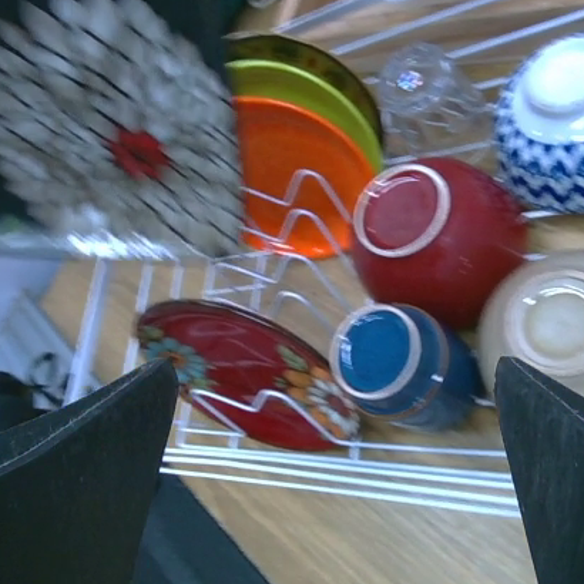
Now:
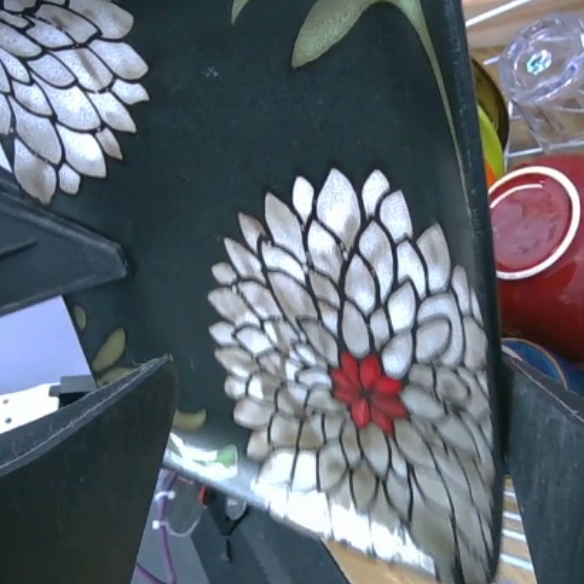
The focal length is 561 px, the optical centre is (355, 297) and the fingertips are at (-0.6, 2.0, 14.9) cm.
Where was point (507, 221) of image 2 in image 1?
[392, 208]
